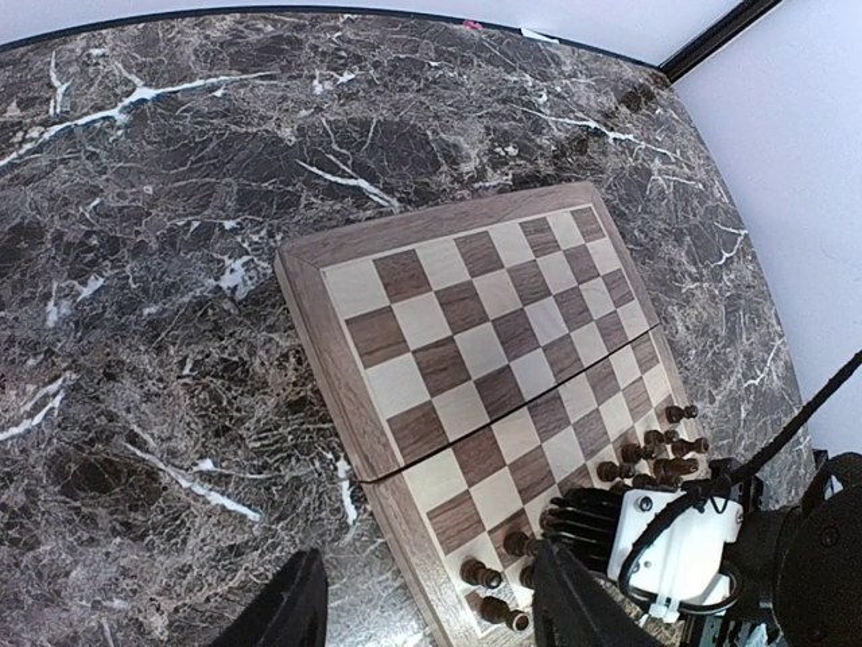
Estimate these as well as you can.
how far sideways is the small pawn at (680, 448) from the tool tip
I need it in inches. A rough figure will do. Format: JSON Positive means left.
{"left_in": -8}
Is the separation between the board at (441, 316) and the tool tip below 3.8 inches? Format: JSON
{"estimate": false}
How distant is the tiny dark brown chessman at (477, 573) from the gripper fingertips in inches? A rough figure will do. Format: JSON
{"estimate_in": 7}
Report the distance the small pawn at (680, 448) lies ahead of the fingertips along the gripper's heading. I need it in inches. A rough figure will do. Format: JSON
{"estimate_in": 8}
